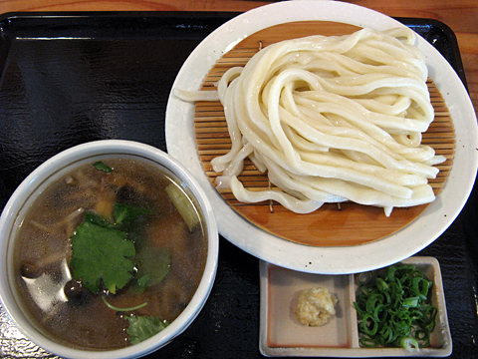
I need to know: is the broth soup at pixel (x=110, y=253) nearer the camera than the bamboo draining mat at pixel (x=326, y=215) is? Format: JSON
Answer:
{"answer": true}
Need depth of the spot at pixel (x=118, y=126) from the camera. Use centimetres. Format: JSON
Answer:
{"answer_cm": 44.8}
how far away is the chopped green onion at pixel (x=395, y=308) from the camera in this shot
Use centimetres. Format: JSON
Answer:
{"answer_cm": 38.3}
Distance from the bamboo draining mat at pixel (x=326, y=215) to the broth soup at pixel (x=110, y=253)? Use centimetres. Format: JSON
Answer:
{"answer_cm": 18.0}
